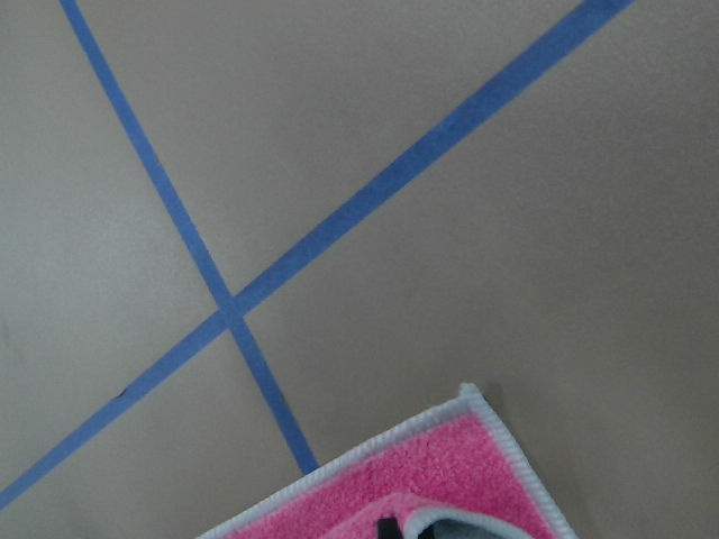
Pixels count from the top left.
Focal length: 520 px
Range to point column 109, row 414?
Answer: Around 29.0 cm.
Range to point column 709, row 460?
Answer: Around 15.1 cm.
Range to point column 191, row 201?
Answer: Around 24.7 cm.
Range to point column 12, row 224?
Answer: Around 32.7 cm.
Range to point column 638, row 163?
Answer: Around 15.5 cm.
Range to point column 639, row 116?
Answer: Around 15.4 cm.
